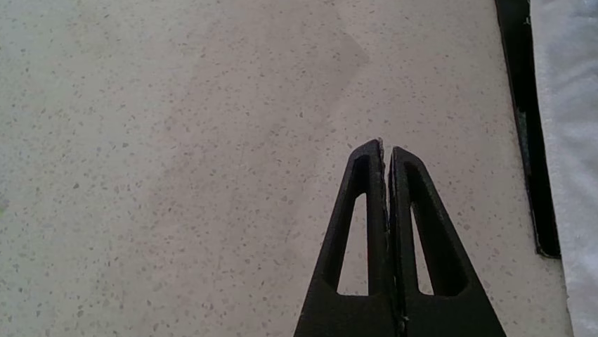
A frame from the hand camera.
Query: Quick one: depth of the speckled counter at pixel x=95, y=129?
Result: About 13.4 in.
Query: quick q: point x=133, y=27 under 7 in from the cam?
Result: No.
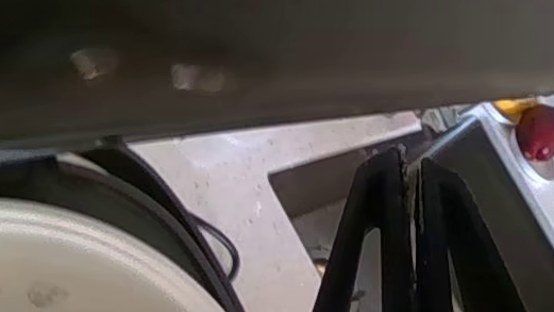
Query: Quick one: depth of point x=63, y=244?
Result: About 10.7 in.
Query: quick q: point x=0, y=288 under 8.8 in from the cam?
Result: No.
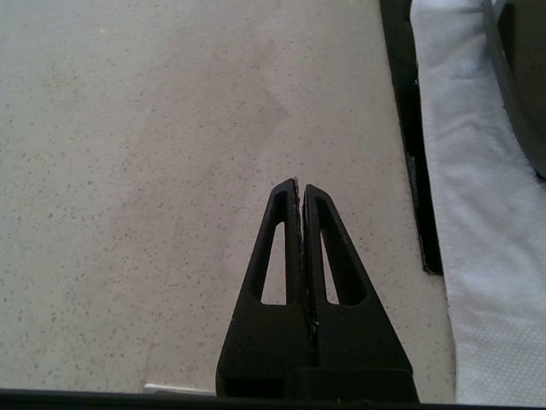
Query: Quick one: depth of the white cloth at pixel x=492, y=239?
Result: About 12.7 in.
Query: quick q: point x=151, y=237 under 20 in from the cam?
Result: Yes.
